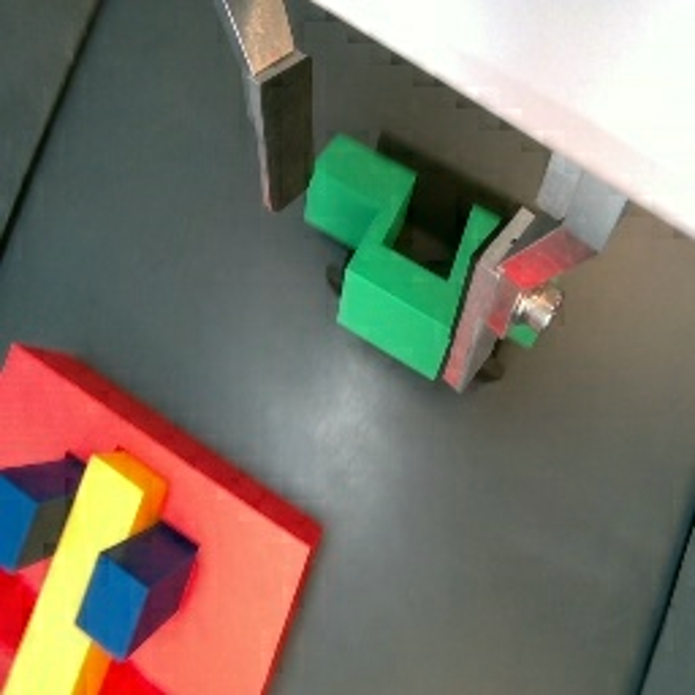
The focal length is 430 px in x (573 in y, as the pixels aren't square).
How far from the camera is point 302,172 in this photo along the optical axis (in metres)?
0.171

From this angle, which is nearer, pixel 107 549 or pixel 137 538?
pixel 107 549

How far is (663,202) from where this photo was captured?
6.2 centimetres

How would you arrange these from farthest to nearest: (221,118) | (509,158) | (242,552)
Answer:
(221,118), (509,158), (242,552)

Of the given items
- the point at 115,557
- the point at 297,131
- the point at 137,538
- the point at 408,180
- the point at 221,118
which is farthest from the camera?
the point at 221,118

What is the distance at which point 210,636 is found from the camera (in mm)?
258

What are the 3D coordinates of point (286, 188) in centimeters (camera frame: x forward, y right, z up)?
(16.8, -2.1, 4.8)

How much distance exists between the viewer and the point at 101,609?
8.28 inches

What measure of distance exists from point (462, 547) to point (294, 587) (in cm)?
12.1

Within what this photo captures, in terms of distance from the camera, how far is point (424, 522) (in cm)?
30.0

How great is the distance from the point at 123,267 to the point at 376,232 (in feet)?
0.718

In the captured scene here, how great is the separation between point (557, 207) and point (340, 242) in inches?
9.20

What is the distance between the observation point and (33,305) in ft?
1.150

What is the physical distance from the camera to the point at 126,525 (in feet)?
0.790

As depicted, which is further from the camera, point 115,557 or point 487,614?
point 487,614

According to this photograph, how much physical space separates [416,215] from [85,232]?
271mm

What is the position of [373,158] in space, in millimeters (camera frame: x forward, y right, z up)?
(291, 23, 98)

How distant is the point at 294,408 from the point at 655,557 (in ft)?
0.844

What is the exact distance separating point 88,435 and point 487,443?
0.271 meters

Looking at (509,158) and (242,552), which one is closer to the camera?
(242,552)

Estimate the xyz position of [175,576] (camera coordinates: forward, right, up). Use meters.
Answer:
(0.238, -0.093, -0.096)

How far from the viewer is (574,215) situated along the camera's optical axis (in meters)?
0.093

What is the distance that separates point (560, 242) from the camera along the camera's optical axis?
0.318 ft
